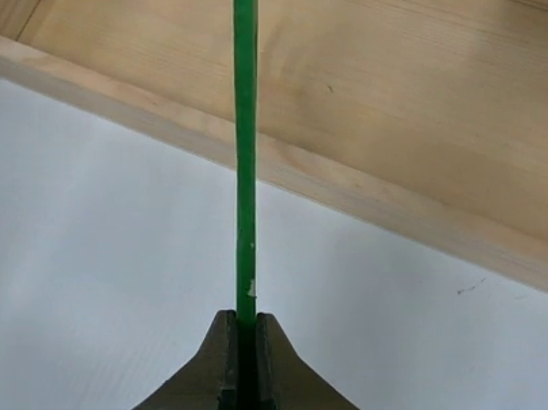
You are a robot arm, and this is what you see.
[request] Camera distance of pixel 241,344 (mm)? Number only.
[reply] 115
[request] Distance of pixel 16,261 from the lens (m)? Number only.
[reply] 0.415
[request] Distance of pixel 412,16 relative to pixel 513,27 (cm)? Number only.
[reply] 8.2
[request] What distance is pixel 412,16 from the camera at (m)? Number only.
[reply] 0.460
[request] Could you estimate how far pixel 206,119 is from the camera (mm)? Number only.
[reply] 389
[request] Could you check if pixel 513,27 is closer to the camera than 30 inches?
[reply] Yep.
